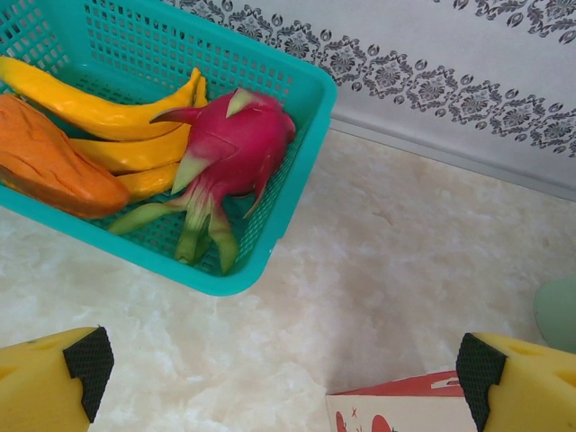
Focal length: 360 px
Question: In the wrist-mounted camera's picture, how far above or below the tool's aim does the teal basket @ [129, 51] appear, in mm?
Answer: up 68 mm

Question: What's the distance between the gripper's fingertips and the dragon fruit, in mm?
Answer: ~255 mm

Question: left or right for the teal basket
Answer: left

Question: Along the approach direction, how far is the teal basket past the fingertips, in mm?
Answer: ~392 mm

